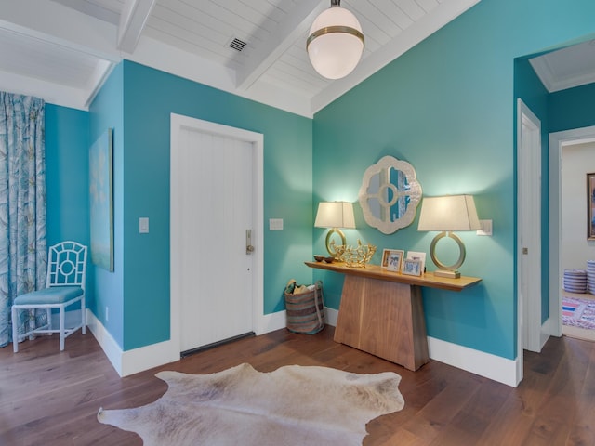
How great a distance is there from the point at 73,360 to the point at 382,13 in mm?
4078

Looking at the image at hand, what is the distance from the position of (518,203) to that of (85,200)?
174 inches

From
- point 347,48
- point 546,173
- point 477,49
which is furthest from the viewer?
point 546,173

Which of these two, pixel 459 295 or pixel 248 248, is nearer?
pixel 459 295

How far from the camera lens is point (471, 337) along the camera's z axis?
252 cm

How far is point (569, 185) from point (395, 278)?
5.04m

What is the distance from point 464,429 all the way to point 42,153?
4.47 meters

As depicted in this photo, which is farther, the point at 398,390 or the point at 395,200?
the point at 395,200

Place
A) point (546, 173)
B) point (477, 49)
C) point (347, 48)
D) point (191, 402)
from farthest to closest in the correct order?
point (546, 173) > point (477, 49) > point (191, 402) > point (347, 48)

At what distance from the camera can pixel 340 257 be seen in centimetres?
338

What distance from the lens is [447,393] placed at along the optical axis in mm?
2209

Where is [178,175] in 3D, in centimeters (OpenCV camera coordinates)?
(-107, -43, 275)

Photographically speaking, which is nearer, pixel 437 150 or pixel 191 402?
pixel 191 402

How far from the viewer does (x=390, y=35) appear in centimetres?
288

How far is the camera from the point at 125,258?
2.47 meters

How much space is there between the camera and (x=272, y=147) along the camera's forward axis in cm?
346

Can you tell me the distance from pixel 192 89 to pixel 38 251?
2.41 m

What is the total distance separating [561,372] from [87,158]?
5.19 m

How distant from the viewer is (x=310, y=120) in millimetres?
3861

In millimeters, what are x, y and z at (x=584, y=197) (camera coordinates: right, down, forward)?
(4997, -445, 5285)

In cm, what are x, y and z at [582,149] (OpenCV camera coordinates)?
(498, -129, 530)

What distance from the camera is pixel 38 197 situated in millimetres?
3229

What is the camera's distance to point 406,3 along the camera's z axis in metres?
2.51
